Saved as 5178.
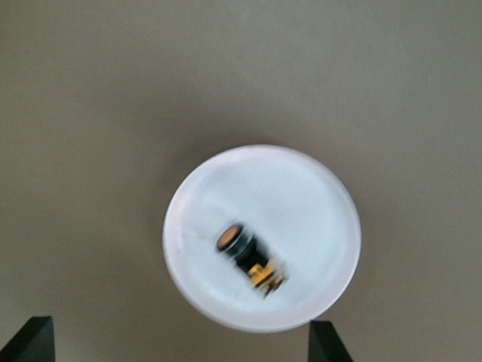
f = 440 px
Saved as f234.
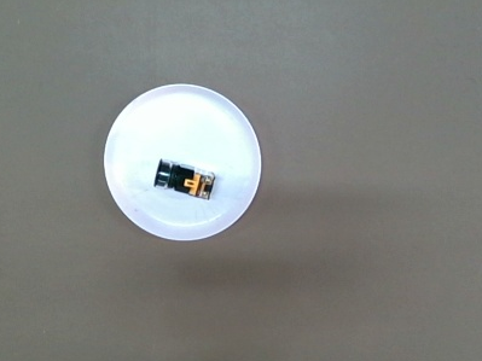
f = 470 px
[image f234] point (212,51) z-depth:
546 mm
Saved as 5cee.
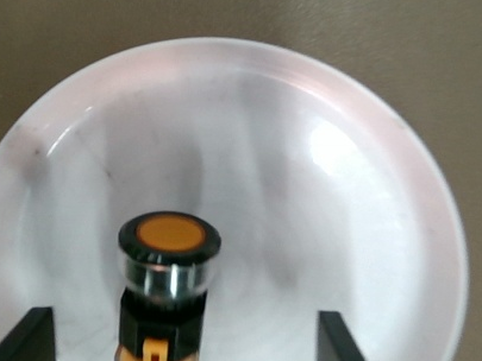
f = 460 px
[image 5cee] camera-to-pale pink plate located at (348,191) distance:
169 mm
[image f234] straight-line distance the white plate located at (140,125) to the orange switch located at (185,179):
83 mm
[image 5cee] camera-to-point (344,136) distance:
162 mm
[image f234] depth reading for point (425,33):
545 mm
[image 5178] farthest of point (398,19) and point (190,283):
point (190,283)
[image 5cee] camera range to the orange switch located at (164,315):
151 mm
